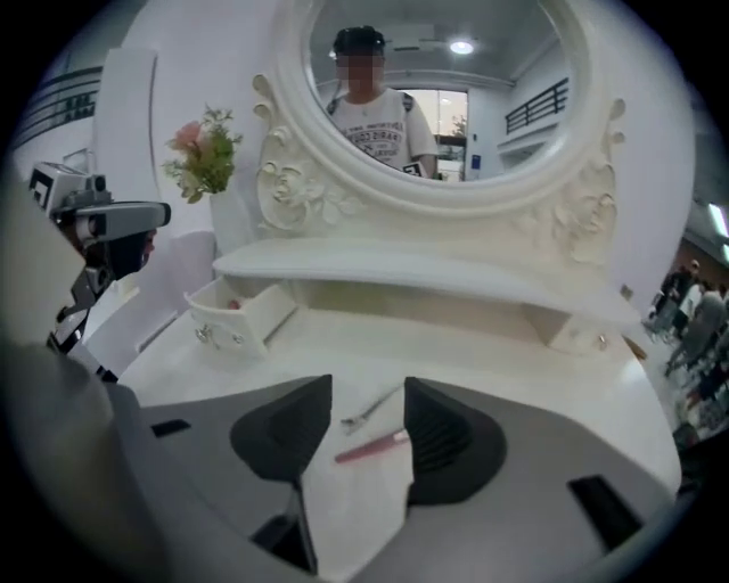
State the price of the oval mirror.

Can't tell from the photo.

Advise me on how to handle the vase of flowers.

Hold the vase gently, keeping it upright.

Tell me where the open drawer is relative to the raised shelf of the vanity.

The open drawer is under the left end of the raised shelf.

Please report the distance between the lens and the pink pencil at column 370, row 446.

Roughly 11.7 centimetres from the viewpoint.

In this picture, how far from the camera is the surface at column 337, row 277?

That's 19.2 centimetres.

